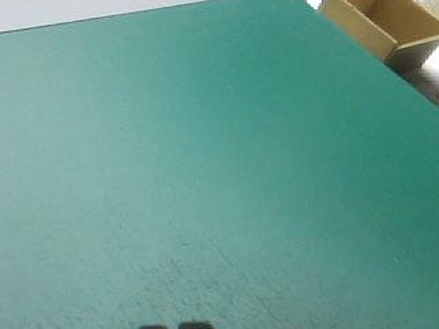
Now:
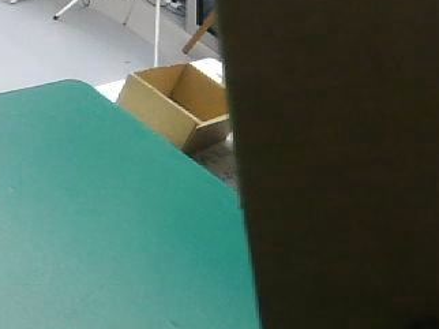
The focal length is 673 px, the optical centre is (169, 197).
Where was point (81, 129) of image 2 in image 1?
[292, 37]
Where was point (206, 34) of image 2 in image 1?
out of view
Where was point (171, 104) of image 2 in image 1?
[369, 23]
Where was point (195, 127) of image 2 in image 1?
[394, 48]
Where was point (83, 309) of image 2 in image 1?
[299, 201]
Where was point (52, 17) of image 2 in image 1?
out of view
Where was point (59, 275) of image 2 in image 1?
[276, 168]
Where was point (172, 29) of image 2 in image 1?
out of view
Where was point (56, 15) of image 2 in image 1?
out of view
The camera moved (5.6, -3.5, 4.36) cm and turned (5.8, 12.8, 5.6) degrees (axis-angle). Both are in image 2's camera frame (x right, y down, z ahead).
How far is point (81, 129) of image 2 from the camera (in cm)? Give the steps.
Same point in image 1: (292, 37)
Lens distortion: small
Without the rotation = (292, 37) rotated by (-5.8, -12.8, -5.6) degrees = (127, 106)
Parallax in x = 127 - 81 = 46 px
Pixels from centre = 127 - 169 = -42 px
Depth = (focal length * move right - pixels from centre * move ahead) / parallax = (673 * 5.6 - (-42) * 4.36) / 46 = (3768.8 - (-183.12)) / 46 = 3951.92 / 46 = 85.9 cm
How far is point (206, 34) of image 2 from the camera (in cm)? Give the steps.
Same point in image 1: out of view, so can't triangulate
Estimated depth ≈ 465.3 cm
